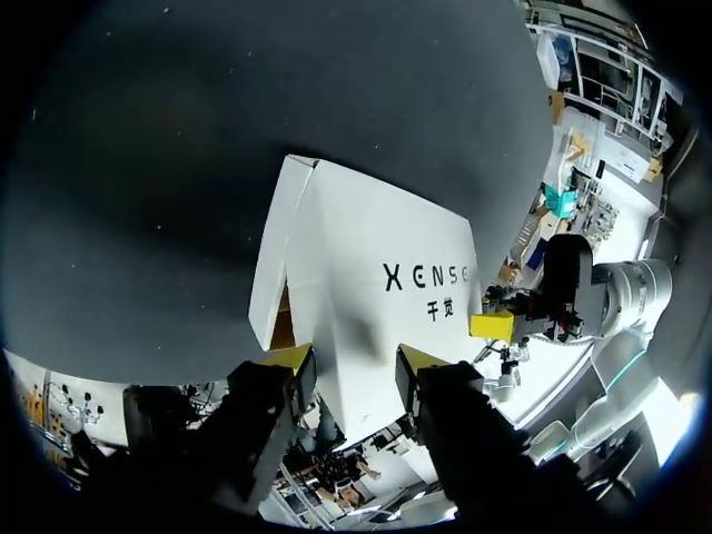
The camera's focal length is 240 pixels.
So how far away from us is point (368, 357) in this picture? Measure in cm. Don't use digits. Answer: eleven centimetres
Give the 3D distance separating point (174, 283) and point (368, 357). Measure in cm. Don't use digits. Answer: fourteen centimetres
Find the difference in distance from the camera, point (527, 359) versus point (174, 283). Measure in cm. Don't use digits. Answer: one hundred thirty-eight centimetres
